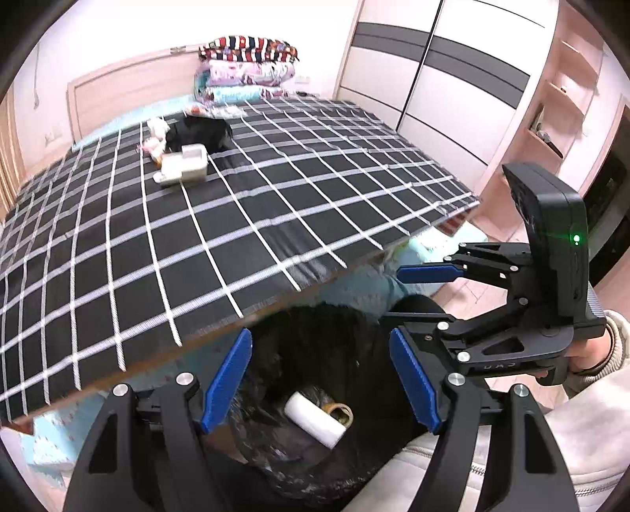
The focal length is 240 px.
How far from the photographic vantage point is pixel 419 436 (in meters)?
0.229

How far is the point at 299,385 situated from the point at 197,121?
16.24 inches

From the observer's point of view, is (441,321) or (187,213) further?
(187,213)

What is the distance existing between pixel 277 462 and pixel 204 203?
29.2 centimetres

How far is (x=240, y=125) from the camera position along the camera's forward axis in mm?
356

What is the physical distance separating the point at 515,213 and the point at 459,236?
1.293 m

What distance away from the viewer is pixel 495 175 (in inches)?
50.68

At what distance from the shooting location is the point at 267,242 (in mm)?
209

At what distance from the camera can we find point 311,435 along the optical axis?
0.315 m

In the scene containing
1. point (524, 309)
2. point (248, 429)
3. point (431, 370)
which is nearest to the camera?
point (431, 370)

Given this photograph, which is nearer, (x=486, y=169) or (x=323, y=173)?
(x=323, y=173)

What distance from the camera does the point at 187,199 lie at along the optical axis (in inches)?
8.76

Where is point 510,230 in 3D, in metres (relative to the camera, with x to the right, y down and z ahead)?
(1.589, -0.325, 1.556)

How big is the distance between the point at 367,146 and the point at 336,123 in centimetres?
10.5

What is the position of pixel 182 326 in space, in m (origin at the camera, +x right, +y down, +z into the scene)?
(-0.096, 0.040, 0.145)

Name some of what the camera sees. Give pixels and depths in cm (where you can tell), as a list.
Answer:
- white roll [314, 418]: 32.5 cm
- wardrobe [433, 79]: 125.5 cm
- tape ring [341, 412]
- black bag [315, 465]: 23.7 cm
- white grid [221, 221]: 21.4 cm

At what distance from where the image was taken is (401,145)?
1.464 ft

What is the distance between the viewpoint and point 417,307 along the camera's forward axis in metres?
0.449
